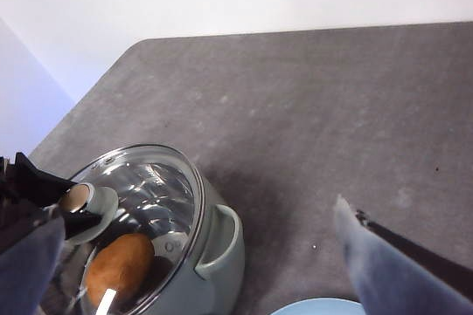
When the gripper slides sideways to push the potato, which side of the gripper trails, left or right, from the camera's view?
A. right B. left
A. right
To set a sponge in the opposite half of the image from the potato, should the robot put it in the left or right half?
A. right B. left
A. right
